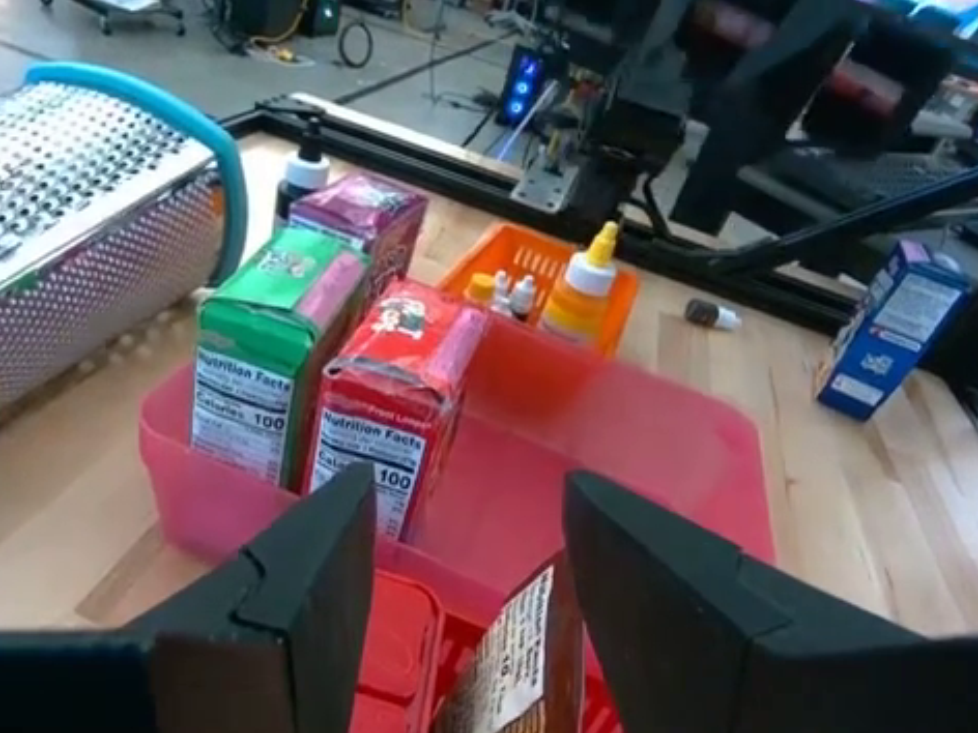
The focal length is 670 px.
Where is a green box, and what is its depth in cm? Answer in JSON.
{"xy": [282, 309], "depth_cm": 21.9}
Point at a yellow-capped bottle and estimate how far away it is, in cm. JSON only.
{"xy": [581, 290], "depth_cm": 38.5}
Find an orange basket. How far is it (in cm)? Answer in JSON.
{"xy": [512, 249], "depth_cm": 51.3}
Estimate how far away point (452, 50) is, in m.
5.340
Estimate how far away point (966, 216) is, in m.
0.801
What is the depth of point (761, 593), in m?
0.065
